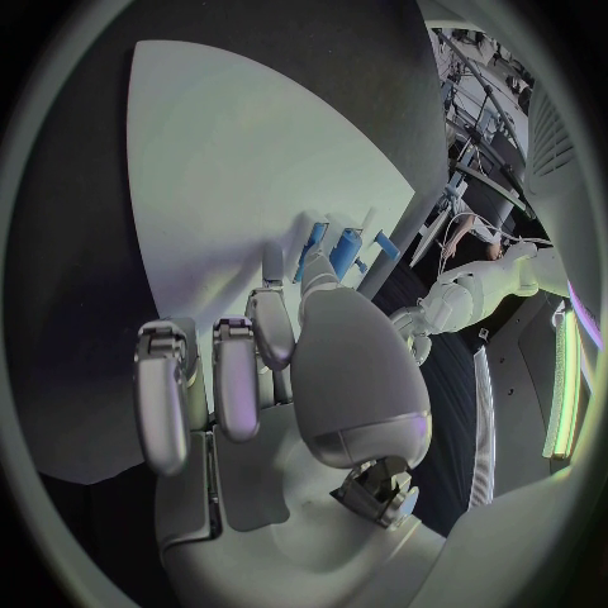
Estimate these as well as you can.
Please tell me the depth of the surface at (370, 228) as seen from the camera.

21.7 cm from the camera.

Please tell me the depth of the surface at (298, 138) as seen from the camera.

8.5 cm from the camera.

Please tell me the depth of the surface at (233, 198) as seen from the camera.

8.4 cm from the camera.

Please tell me the depth of the surface at (198, 309) as seen from the camera.

11.5 cm from the camera.

Please tell me the depth of the surface at (250, 226) as seen from the camera.

10.4 cm from the camera.

Please tell me the depth of the surface at (199, 194) as seen from the camera.

7.0 cm from the camera.

What is the depth value of the surface at (236, 262)?

I'd say 11.5 cm.

Compute the norm of the vector from the surface at (298, 138) to the surface at (198, 309).

My estimate is 11.6 cm.

